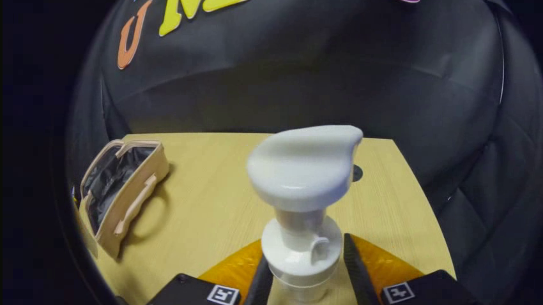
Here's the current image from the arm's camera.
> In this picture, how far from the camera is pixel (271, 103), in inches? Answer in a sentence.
From where the picture was taken, pixel (271, 103) is about 22.1 inches away.
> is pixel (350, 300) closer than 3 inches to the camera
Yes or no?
No.
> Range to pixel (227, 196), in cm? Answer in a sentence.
The camera is separated from pixel (227, 196) by 36.4 centimeters.
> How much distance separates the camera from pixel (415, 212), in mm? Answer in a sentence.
The z-distance from the camera to pixel (415, 212) is 272 millimeters.
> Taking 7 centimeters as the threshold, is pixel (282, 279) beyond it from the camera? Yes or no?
Yes.
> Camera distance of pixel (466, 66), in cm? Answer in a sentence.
The range from the camera to pixel (466, 66) is 34.7 centimeters.
